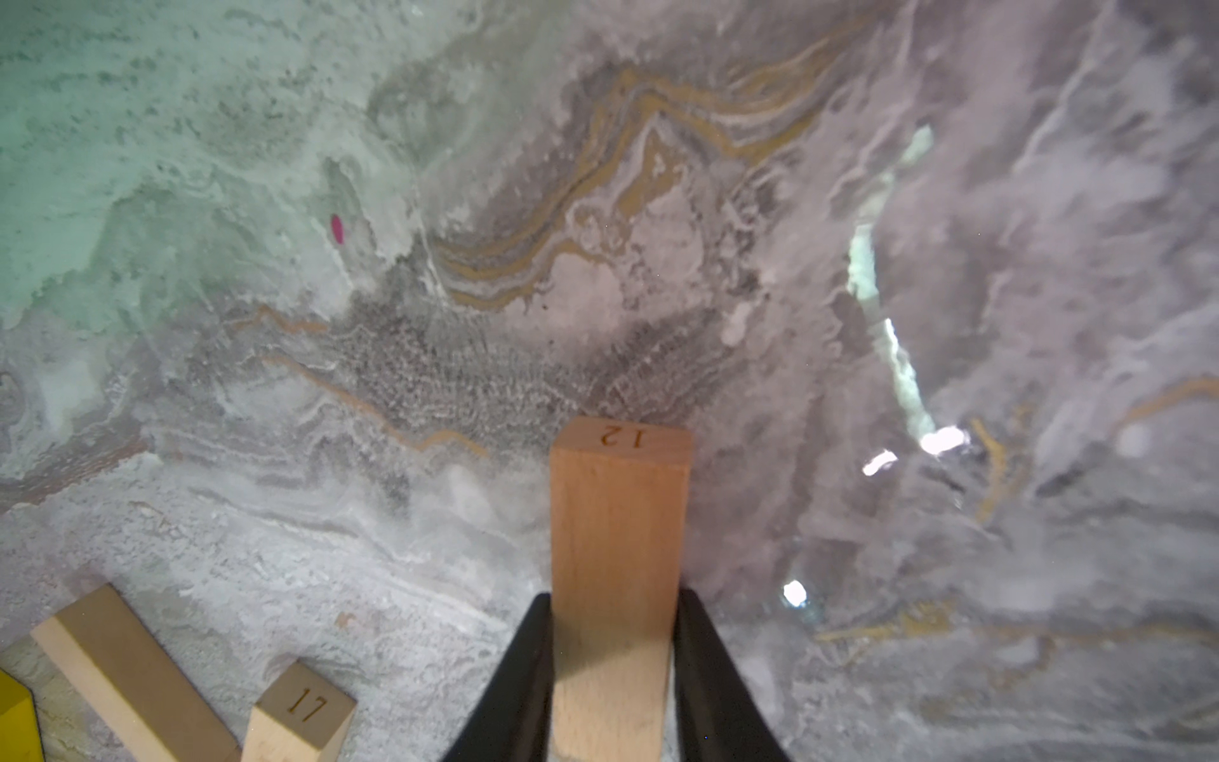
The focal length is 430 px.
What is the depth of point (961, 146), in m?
0.062
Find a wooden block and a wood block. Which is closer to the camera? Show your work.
Wooden block: at (619, 467), depth ≈ 7.4 cm
Wood block: at (302, 712), depth ≈ 13.1 cm
Depths: 7.4 < 13.1
Closer to the camera: wooden block
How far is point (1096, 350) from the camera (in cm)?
6.5
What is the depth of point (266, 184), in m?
0.091
